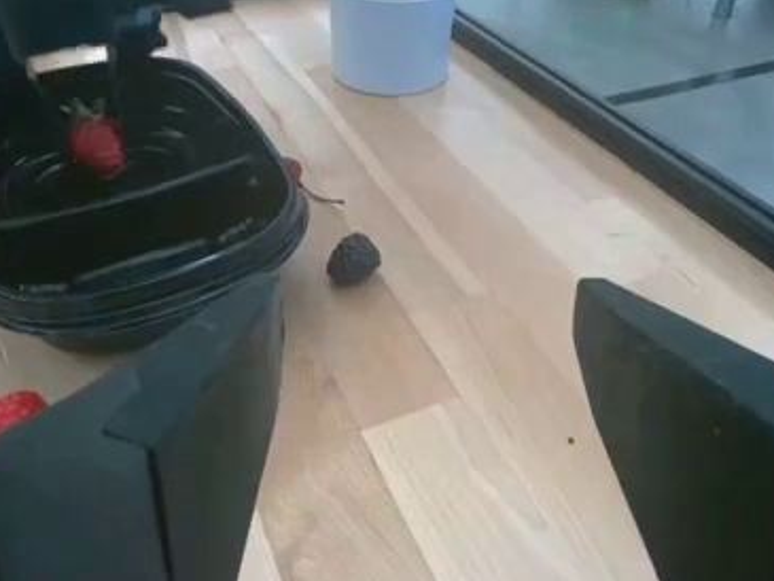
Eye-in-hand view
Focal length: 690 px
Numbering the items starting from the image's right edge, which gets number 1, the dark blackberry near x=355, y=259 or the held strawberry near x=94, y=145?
the dark blackberry

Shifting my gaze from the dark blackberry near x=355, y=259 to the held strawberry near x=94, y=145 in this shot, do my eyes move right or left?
left

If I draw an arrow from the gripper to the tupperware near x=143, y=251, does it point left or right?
left

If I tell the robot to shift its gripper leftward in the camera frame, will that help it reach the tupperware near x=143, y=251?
yes

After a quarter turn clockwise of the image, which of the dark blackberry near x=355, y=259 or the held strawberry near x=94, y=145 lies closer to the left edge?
the dark blackberry

